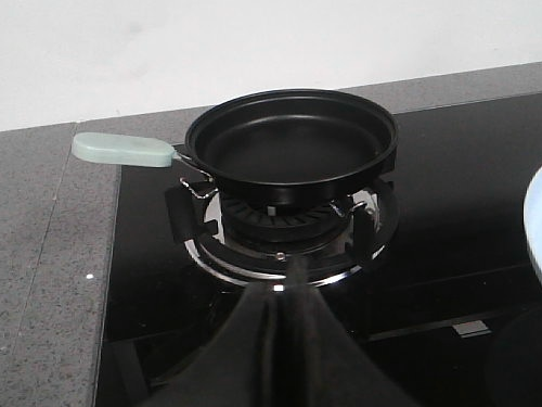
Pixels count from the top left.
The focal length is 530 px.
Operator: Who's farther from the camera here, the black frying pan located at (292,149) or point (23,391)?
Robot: The black frying pan located at (292,149)
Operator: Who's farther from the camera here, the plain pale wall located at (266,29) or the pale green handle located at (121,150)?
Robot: The plain pale wall
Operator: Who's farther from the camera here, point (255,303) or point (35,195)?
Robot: Point (35,195)
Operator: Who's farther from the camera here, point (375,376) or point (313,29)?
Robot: Point (313,29)
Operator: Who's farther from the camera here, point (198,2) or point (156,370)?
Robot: Point (198,2)
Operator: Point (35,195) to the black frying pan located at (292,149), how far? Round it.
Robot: 26 cm
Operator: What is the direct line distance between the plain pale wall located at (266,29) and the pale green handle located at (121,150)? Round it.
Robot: 36 cm
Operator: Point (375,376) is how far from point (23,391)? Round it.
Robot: 32 cm
